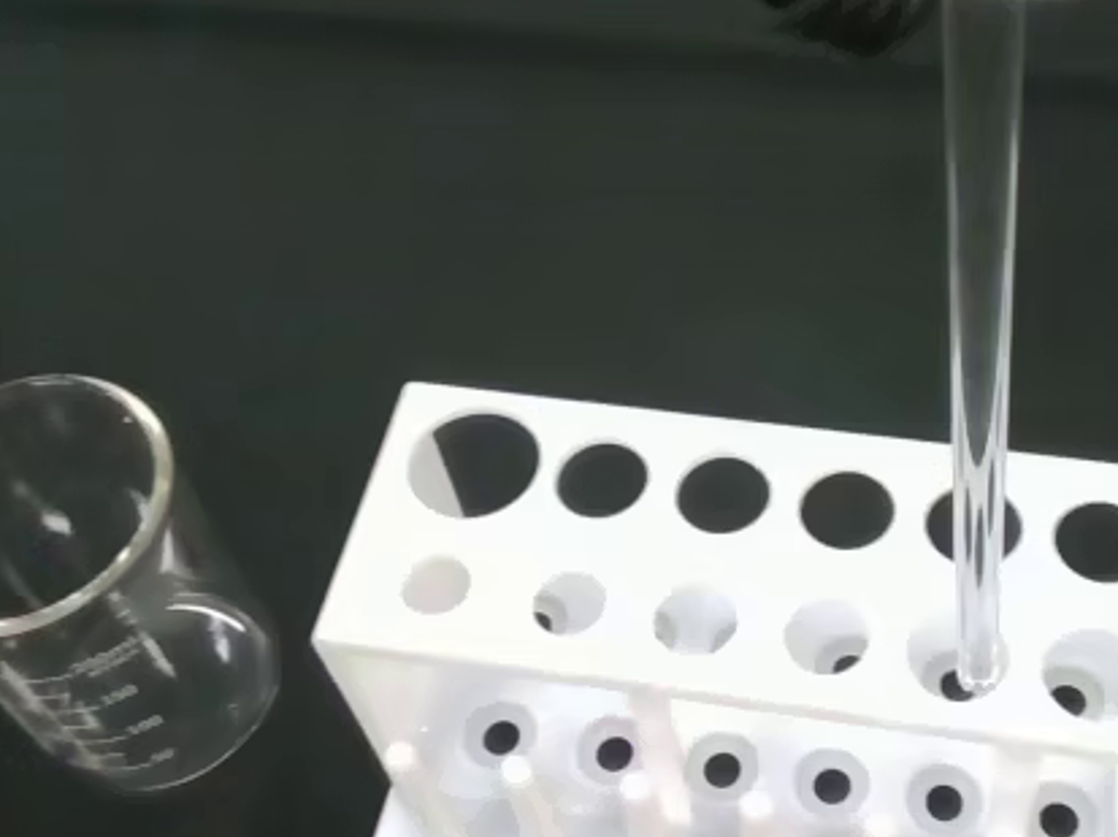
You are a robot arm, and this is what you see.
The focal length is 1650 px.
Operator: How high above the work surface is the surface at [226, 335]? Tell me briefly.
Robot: It's 0.0 cm up.
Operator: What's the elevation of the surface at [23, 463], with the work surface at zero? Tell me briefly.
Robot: Its height is 7.2 cm.
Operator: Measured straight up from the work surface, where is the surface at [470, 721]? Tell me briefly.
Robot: It's 0.0 cm up.
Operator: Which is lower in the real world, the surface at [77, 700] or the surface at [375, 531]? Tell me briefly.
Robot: It's the surface at [77, 700].
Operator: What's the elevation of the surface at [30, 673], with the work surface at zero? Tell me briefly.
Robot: Its height is 7.2 cm.
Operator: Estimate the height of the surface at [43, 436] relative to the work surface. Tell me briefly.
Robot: It's 7.9 cm up.
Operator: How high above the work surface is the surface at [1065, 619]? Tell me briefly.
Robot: It's 8.9 cm up.
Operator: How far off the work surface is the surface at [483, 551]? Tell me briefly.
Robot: It's 8.8 cm up.
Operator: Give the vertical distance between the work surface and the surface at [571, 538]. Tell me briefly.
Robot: It's 8.7 cm up.
